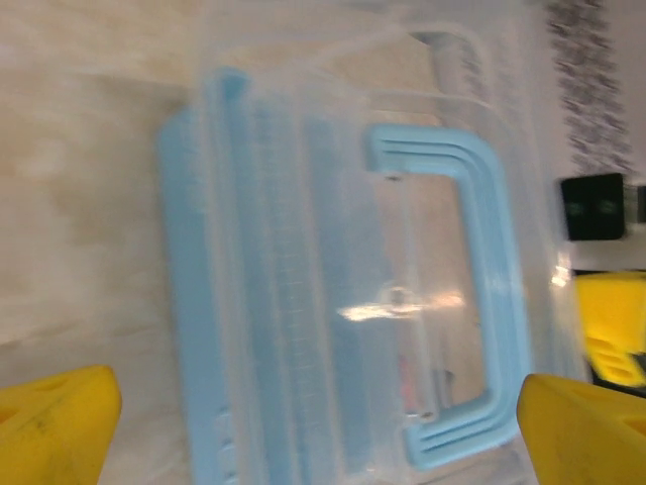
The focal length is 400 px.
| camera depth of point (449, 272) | 0.568 m |
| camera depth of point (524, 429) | 0.092 m |
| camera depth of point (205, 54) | 0.301 m |
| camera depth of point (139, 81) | 0.256 m |
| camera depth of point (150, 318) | 0.241 m |
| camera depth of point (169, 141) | 0.241 m |
